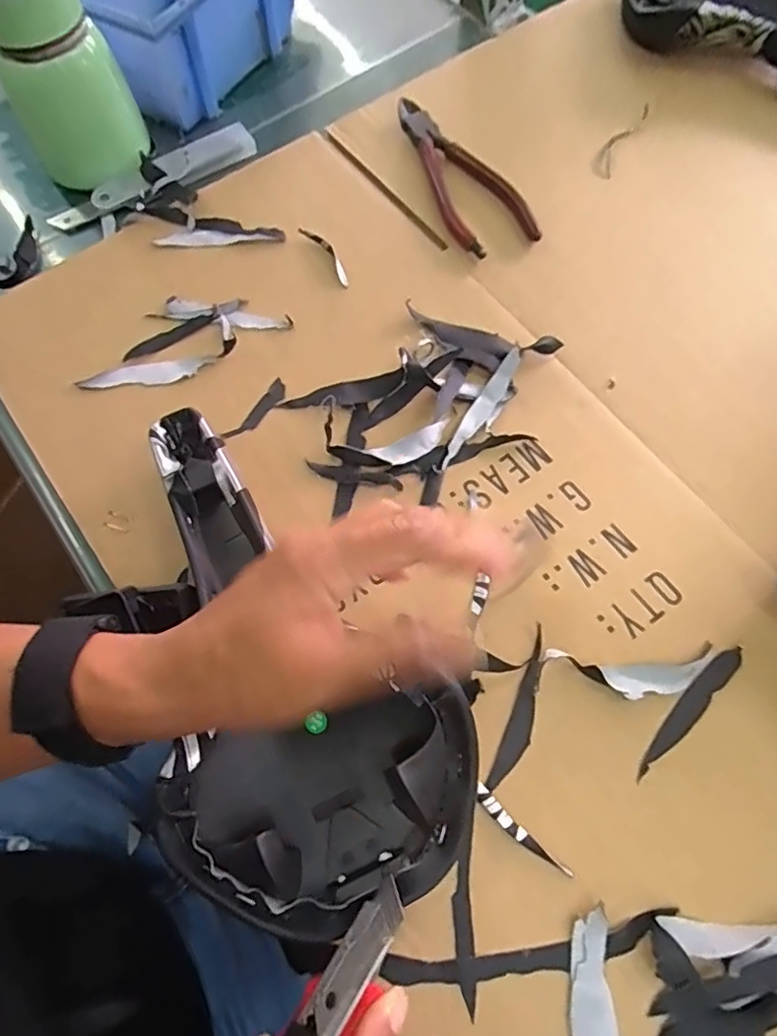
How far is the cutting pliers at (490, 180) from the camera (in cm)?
41.4
